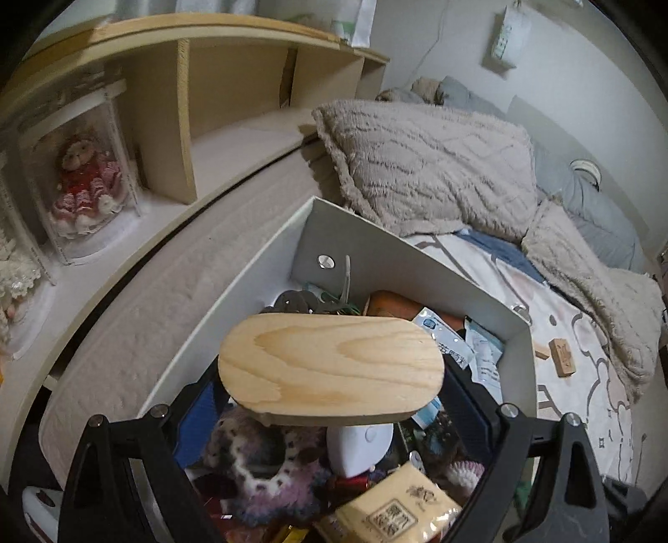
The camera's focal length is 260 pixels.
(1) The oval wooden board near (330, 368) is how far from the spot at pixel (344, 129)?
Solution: My estimate is 48.9 cm.
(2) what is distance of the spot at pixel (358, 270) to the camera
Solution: Its depth is about 25.3 cm.
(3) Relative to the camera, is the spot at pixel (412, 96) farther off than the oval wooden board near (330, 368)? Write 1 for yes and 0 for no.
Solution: 1
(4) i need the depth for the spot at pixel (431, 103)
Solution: That's 62.0 cm.
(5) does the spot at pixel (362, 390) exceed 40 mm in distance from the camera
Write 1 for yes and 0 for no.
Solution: 1
